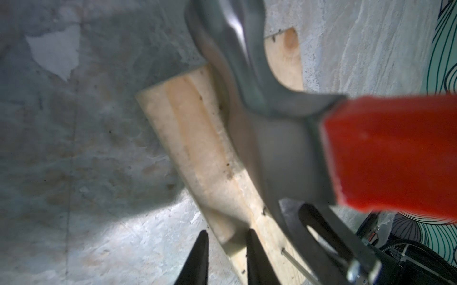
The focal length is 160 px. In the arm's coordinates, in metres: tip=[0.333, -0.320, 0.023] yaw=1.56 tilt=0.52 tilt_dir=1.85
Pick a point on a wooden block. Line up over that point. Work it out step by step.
Wooden block: at (184, 106)
Spot straight below the gripper: (225, 236)
Gap right in the image ≈ -0.018 m
Gap up in the image ≈ 0.072 m
Image right, in the arm's axes = (cos(yaw), sin(yaw)) = (cos(1.56), sin(1.56)) = (0.011, 1.000)
Image up, in the arm's axes = (-sin(yaw), cos(yaw)) = (-1.000, 0.011)
Move = gap right × image right + gap up × image up = -0.018 × (0.011, 1.000) + 0.072 × (-1.000, 0.011) = (-0.072, -0.017) m
Target = tip + move = (0.333, -0.320) + (-0.072, -0.017) = (0.261, -0.337) m
Distance to move = √((-0.072)² + (-0.017)²) = 0.074 m
Lined up to begin with (within 0.02 m)? 0.074 ≥ 0.02, so no
